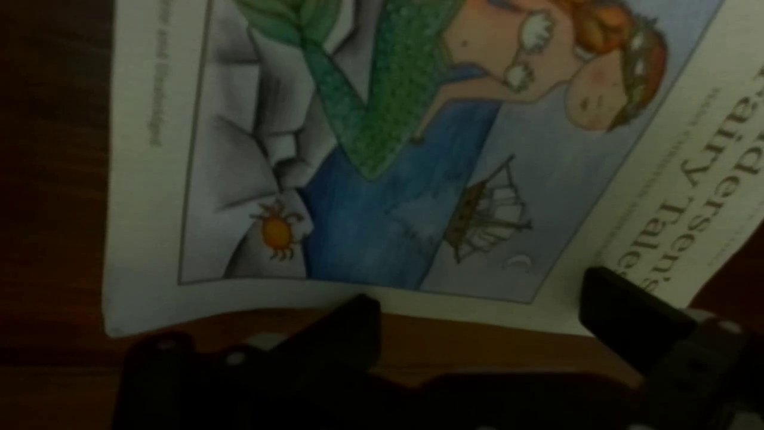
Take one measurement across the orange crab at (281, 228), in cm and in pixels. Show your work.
Physical span ≈ 1.2 cm
Opposite edges: (262, 237), (304, 218)
Apparent span = sqrt((304 - 262)^2 + (237 - 218)^2) = 46 px
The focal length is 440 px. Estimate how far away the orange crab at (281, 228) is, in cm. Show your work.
Depth = focal length * physical span / apparent span = 440 * 1.2 / 46 = 11.5 cm
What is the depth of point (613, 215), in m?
0.142
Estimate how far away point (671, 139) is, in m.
0.130
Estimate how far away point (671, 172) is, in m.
0.137
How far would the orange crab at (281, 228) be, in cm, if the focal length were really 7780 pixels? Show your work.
Depth = focal length * physical span / apparent span = 7780 * 1.2 / 46 = 203.0 cm
